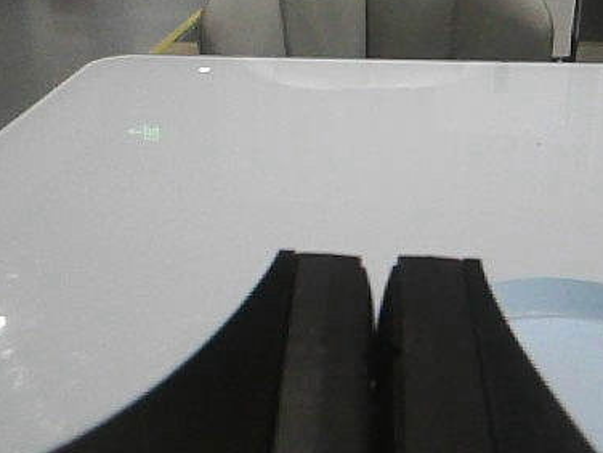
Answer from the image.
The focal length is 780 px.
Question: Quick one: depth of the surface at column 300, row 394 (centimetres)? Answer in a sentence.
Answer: The distance between the lens and the surface at column 300, row 394 is 8.6 cm.

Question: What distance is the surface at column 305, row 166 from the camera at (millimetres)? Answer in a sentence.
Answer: From the lens, the surface at column 305, row 166 is about 627 mm away.

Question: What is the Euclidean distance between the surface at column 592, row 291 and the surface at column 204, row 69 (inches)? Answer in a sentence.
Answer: The direct distance between the surface at column 592, row 291 and the surface at column 204, row 69 works out to 21.4 in.

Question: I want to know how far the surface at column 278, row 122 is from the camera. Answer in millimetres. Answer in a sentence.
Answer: The z-distance from the camera to the surface at column 278, row 122 is 714 mm.

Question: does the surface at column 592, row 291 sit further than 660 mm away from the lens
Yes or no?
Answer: no

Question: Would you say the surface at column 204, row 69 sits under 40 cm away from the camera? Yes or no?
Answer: no

